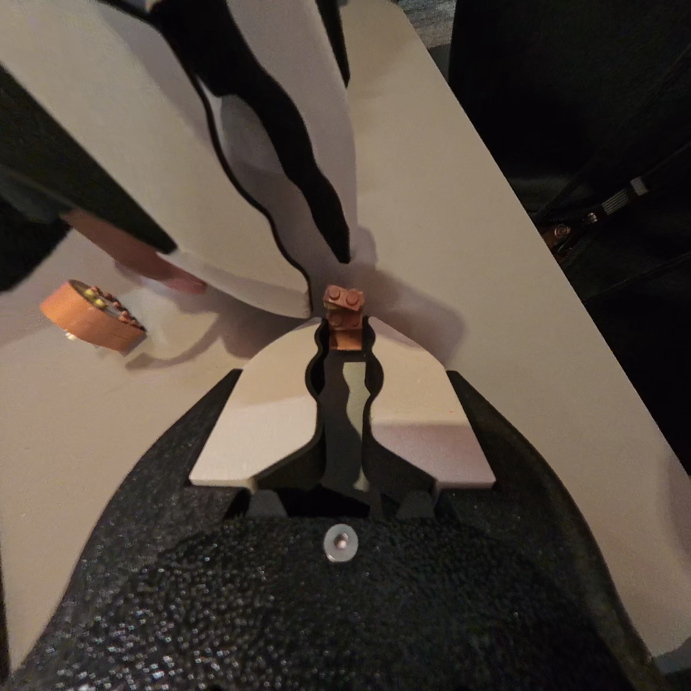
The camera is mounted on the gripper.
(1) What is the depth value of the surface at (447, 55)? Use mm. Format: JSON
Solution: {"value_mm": 329}
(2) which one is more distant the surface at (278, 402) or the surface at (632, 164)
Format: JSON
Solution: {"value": "surface at (632, 164)"}
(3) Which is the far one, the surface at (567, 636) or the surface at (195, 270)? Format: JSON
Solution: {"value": "surface at (195, 270)"}
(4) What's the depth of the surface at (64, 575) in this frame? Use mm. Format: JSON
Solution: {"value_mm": 133}
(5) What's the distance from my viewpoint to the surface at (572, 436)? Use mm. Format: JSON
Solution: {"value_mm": 146}
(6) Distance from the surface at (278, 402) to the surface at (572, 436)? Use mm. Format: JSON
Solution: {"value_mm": 151}
